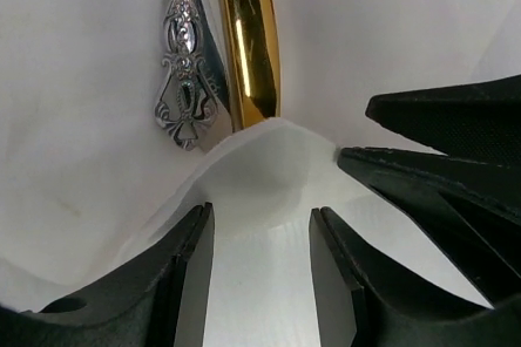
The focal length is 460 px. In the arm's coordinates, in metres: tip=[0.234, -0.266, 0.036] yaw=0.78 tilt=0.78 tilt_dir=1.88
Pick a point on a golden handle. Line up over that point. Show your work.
Golden handle: at (250, 28)
Where the gripper would land: (242, 209)
Gap right in the picture ~ 0.004 m
Gap up in the picture ~ 0.062 m
Picture right, in the arm's axes = (cos(yaw), sin(yaw)) = (cos(0.78), sin(0.78)) = (0.711, 0.703)
Picture up, in the arm's axes = (-sin(yaw), cos(yaw)) = (-0.703, 0.711)
Move = gap right * picture right + gap up * picture up = 0.004 * (0.711, 0.703) + 0.062 * (-0.703, 0.711) = (-0.041, 0.047) m
Target = tip + move = (0.234, -0.266) + (-0.041, 0.047) = (0.193, -0.219) m
Length of the move = sqrt((-0.041)**2 + 0.047**2) = 0.062 m
Lined up before moving (within 0.02 m)? 0.062 >= 0.02, so no
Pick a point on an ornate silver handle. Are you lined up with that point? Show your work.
Ornate silver handle: at (184, 106)
Where the gripper would land: (242, 209)
Gap right in the picture ~ -0.019 m
Gap up in the picture ~ 0.037 m
Picture right, in the arm's axes = (cos(yaw), sin(yaw)) = (cos(0.78), sin(0.78)) = (0.711, 0.703)
Picture up, in the arm's axes = (-sin(yaw), cos(yaw)) = (-0.703, 0.711)
Move = gap right * picture right + gap up * picture up = -0.019 * (0.711, 0.703) + 0.037 * (-0.703, 0.711) = (-0.040, 0.013) m
Target = tip + move = (0.234, -0.266) + (-0.040, 0.013) = (0.194, -0.253) m
Length of the move = sqrt((-0.040)**2 + 0.013**2) = 0.042 m
Lined up (within 0.02 m)? 0.042 >= 0.02, so no
